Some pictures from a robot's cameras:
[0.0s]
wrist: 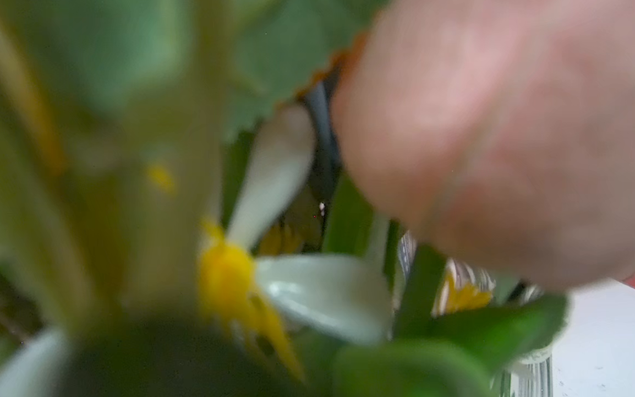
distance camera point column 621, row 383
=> Along the camera's viewing axis, point column 621, row 383 is 401 mm out.
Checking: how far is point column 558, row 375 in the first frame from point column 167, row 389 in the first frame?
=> A string stretched from point column 558, row 375 in the first frame to point column 167, row 389 in the first frame would measure 483 mm.
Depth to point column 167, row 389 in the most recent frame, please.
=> The distance from the camera to point column 167, row 389 in the most recent frame is 52 mm.
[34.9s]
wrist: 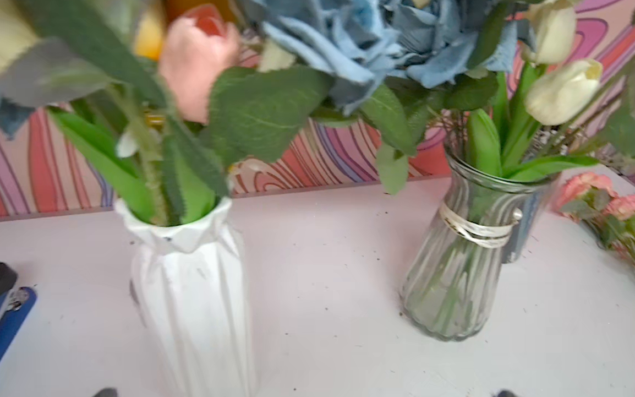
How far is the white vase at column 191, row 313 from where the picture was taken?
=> The camera is separated from the white vase at column 191, row 313 by 234 mm.
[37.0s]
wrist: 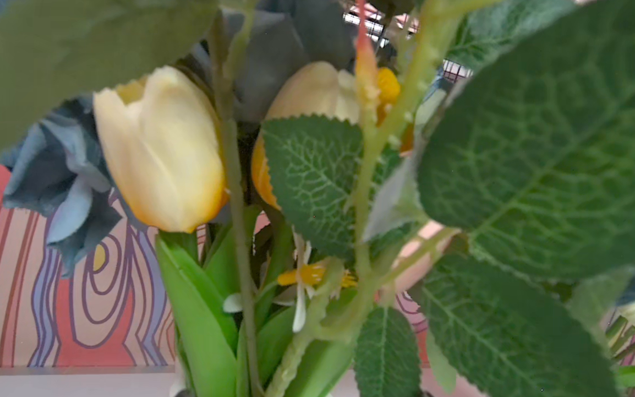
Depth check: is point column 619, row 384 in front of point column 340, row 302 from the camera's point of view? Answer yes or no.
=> Yes
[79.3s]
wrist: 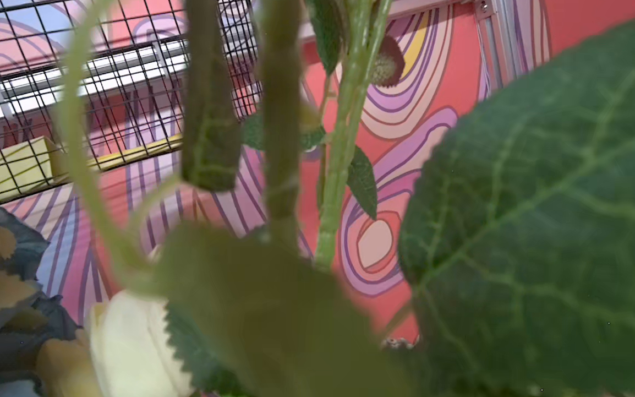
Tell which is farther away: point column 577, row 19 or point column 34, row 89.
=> Between point column 577, row 19 and point column 34, row 89, the greater distance from the camera belongs to point column 577, row 19.
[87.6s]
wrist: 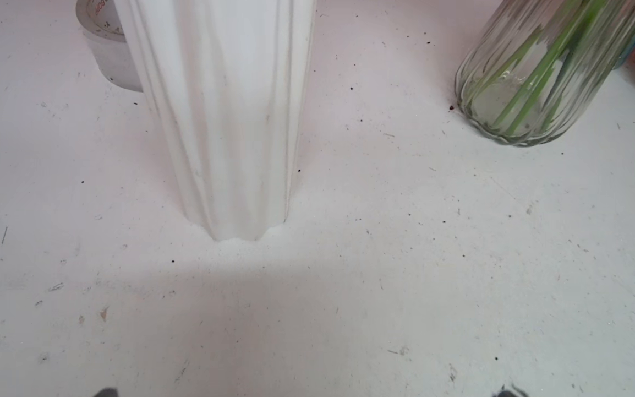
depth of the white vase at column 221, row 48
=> In this image, the depth of the white vase at column 221, row 48 is roughly 126 mm.
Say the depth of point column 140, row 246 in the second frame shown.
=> The depth of point column 140, row 246 in the second frame shown is 225 mm.
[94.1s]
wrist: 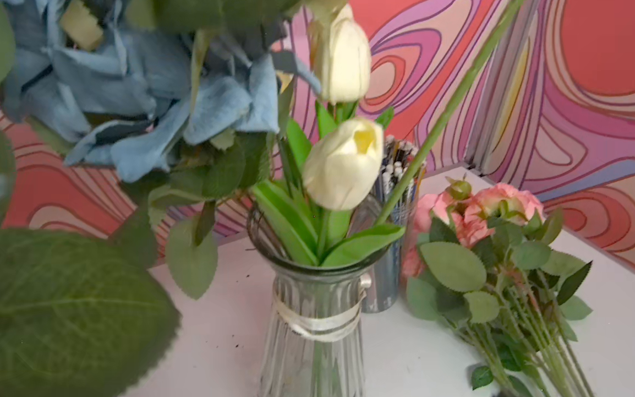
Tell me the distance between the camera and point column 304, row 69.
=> Judging by eye, point column 304, row 69 is 178 mm from the camera.
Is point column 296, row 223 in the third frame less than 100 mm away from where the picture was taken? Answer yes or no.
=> Yes
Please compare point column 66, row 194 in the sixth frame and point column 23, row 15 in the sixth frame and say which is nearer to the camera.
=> When point column 66, row 194 in the sixth frame and point column 23, row 15 in the sixth frame are compared by distance to the camera, the closer is point column 23, row 15 in the sixth frame.
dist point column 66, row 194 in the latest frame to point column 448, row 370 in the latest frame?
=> From point column 66, row 194 in the latest frame to point column 448, row 370 in the latest frame it is 482 mm.
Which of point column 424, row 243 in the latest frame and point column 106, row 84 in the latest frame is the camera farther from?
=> Looking at point column 424, row 243 in the latest frame and point column 106, row 84 in the latest frame, the one further back is point column 424, row 243 in the latest frame.
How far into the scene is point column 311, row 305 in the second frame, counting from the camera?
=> The range from the camera to point column 311, row 305 in the second frame is 456 mm.
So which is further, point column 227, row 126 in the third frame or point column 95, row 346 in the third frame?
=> Of point column 227, row 126 in the third frame and point column 95, row 346 in the third frame, the more remote from the camera is point column 95, row 346 in the third frame.
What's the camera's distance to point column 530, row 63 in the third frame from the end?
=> In camera coordinates, point column 530, row 63 in the third frame from the end has a depth of 550 mm.
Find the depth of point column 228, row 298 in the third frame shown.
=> The estimated depth of point column 228, row 298 in the third frame shown from the camera is 122 mm.
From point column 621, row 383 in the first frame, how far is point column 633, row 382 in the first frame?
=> The distance from point column 621, row 383 in the first frame to point column 633, row 382 in the first frame is 14 mm.
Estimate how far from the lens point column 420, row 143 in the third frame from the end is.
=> Point column 420, row 143 in the third frame from the end appears at a camera distance of 528 mm.
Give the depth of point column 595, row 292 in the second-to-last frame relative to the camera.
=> Point column 595, row 292 in the second-to-last frame sits 261 mm from the camera.
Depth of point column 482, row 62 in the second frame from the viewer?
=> The camera is separated from point column 482, row 62 in the second frame by 233 mm.
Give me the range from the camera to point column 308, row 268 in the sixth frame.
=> The camera is separated from point column 308, row 268 in the sixth frame by 216 mm.
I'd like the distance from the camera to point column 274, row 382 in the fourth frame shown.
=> The depth of point column 274, row 382 in the fourth frame shown is 57 mm.
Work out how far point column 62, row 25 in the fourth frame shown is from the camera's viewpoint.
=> Point column 62, row 25 in the fourth frame shown has a depth from the camera of 340 mm.
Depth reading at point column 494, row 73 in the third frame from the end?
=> The distance from the camera to point column 494, row 73 in the third frame from the end comes out to 568 mm.
